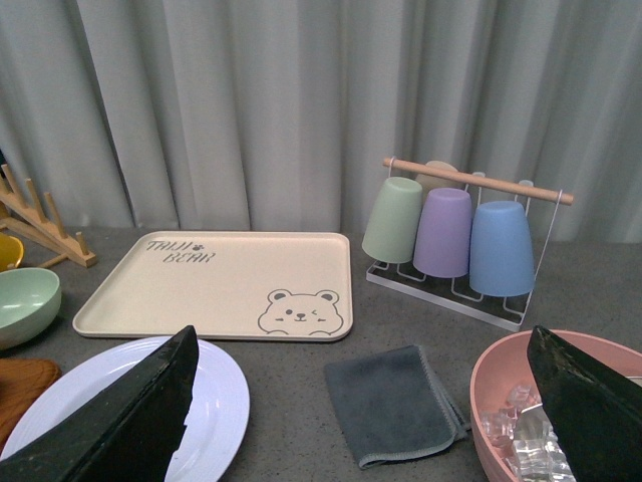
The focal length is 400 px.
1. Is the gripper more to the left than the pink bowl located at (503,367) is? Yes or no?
Yes
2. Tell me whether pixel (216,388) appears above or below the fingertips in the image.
Below
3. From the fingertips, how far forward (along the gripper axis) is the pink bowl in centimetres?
20.3 centimeters
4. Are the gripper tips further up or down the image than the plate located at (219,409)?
Up
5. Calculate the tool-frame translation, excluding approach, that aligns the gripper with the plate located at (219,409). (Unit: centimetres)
Left 11.3 centimeters / down 27.7 centimeters
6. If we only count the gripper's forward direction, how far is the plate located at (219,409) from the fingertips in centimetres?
19.1 centimeters
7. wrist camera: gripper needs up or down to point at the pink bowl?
Down
